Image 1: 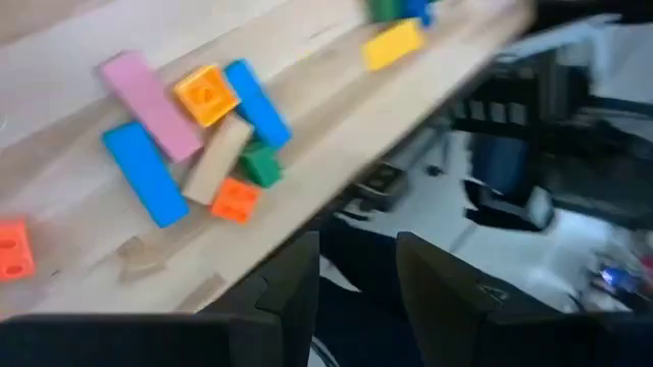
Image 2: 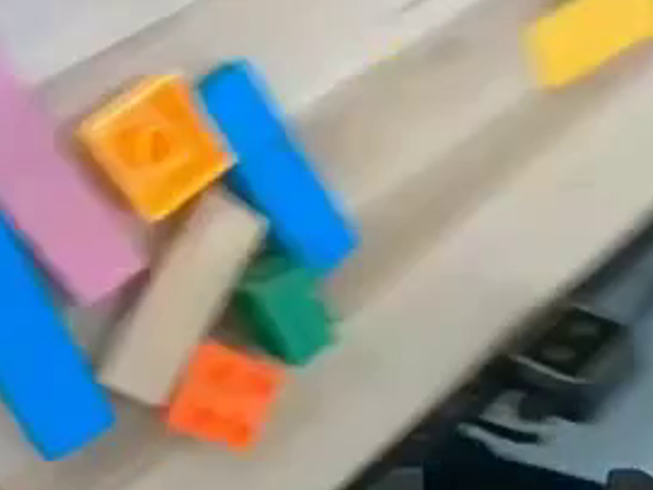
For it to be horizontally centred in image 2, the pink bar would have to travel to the right.
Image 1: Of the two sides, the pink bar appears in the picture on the left.
